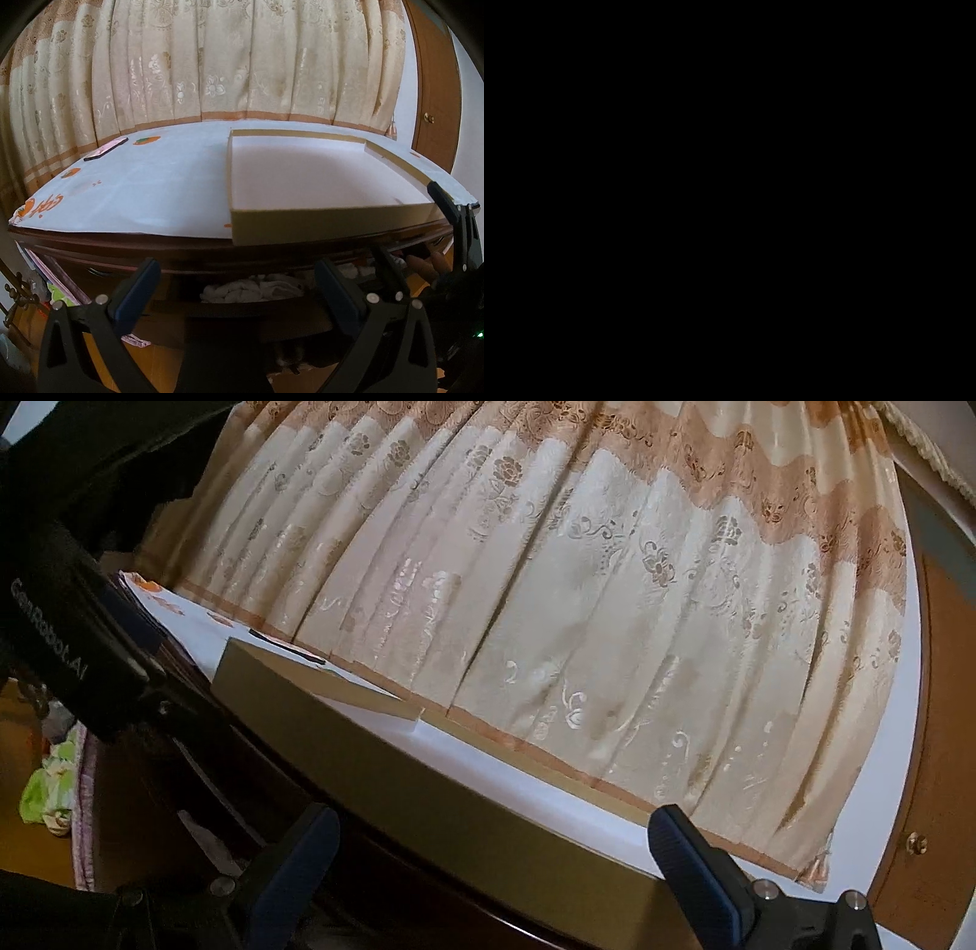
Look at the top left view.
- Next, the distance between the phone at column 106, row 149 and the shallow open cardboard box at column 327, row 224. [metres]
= 0.54
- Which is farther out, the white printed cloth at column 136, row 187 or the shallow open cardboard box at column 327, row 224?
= white printed cloth
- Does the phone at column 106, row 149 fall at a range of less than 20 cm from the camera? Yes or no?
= no
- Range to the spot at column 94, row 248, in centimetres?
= 14
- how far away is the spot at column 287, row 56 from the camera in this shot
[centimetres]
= 47
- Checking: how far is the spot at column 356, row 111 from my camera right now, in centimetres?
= 57
